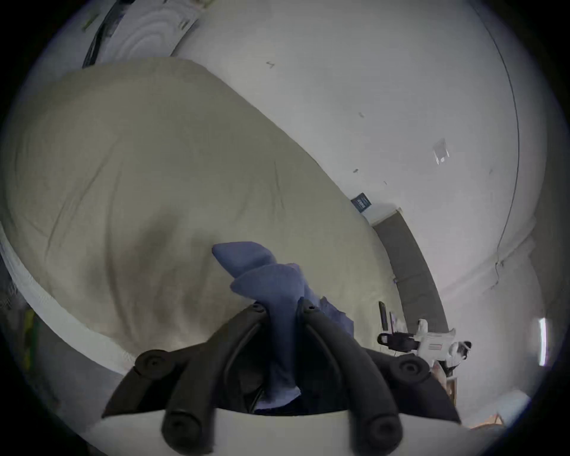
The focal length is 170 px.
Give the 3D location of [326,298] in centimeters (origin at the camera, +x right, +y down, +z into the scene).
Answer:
(10.8, 18.1, 40.7)

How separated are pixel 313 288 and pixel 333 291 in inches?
3.95

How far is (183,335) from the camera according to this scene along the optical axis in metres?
0.157

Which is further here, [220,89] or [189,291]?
[220,89]

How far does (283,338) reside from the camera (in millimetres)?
83

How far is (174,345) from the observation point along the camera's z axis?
5.60 inches

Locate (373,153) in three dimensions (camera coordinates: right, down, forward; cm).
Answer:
(66.3, -57.0, 107.5)

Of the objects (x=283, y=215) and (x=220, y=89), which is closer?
(x=283, y=215)

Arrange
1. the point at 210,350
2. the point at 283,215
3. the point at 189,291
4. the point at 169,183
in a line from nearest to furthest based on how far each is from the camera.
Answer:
the point at 210,350 < the point at 189,291 < the point at 169,183 < the point at 283,215

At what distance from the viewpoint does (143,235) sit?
17.5 centimetres

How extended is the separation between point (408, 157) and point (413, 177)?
209mm

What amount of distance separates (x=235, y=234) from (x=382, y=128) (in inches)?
48.62

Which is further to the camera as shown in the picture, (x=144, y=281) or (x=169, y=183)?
(x=169, y=183)

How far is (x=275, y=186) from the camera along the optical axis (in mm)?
482

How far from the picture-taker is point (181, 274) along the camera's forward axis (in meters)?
0.196

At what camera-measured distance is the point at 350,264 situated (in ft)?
2.042

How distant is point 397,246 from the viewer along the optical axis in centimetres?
117.5

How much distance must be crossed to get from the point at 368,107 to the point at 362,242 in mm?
896

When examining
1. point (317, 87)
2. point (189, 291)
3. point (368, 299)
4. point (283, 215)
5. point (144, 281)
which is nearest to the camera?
point (144, 281)

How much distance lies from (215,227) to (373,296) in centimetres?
73.2

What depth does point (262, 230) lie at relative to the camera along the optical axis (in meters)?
0.356

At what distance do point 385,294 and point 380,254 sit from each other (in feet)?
1.213

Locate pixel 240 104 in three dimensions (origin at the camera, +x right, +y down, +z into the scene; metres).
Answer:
(-0.230, -0.647, 0.699)
